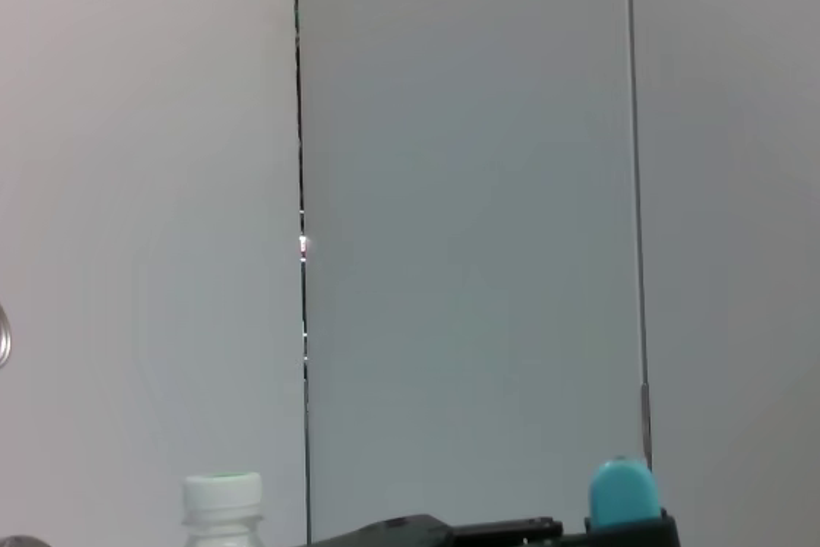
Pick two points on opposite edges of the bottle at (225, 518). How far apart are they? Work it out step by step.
Actual size ≈ 3.0 cm
Opposite edges: (184, 521), (260, 516)
Apparent size = √((260 - 184)² + (521 - 516)²) = 76 px
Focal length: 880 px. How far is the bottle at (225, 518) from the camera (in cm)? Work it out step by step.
Distance from the camera = focal length × actual size / apparent size = 880 × 3.0 / 76 = 34.7 cm
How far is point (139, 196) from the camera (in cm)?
76.8
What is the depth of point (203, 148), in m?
0.810
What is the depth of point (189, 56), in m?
0.807
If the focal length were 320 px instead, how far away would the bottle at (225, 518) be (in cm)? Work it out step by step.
Distance from the camera = focal length × actual size / apparent size = 320 × 3.0 / 76 = 12.6 cm
